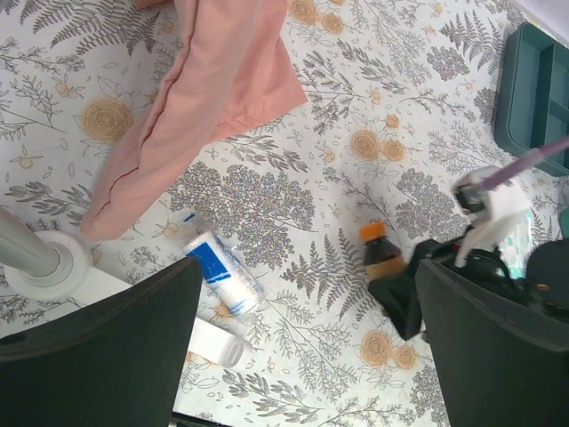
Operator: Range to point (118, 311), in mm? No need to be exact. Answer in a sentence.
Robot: That's 93 millimetres.
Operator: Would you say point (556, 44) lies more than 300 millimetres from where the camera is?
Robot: yep
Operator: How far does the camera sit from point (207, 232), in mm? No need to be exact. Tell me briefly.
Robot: Around 363 millimetres.
